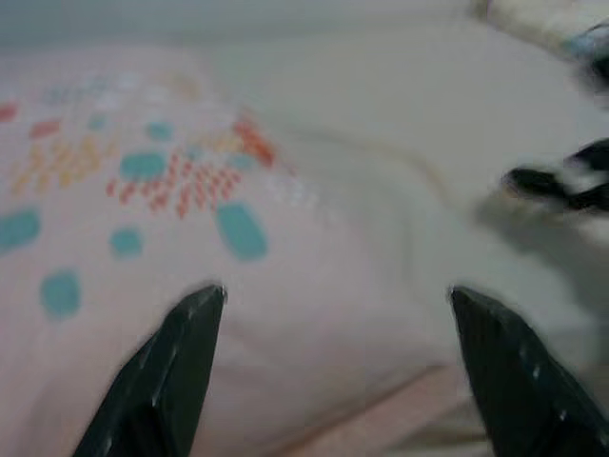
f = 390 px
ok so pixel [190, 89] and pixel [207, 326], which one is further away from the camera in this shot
pixel [190, 89]
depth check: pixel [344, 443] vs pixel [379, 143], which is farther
pixel [379, 143]
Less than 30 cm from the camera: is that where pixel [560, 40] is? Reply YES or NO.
NO
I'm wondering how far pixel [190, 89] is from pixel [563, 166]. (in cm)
36.8
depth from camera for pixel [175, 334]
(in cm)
8.1
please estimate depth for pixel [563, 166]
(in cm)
35.9
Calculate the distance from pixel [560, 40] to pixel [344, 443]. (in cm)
85.6
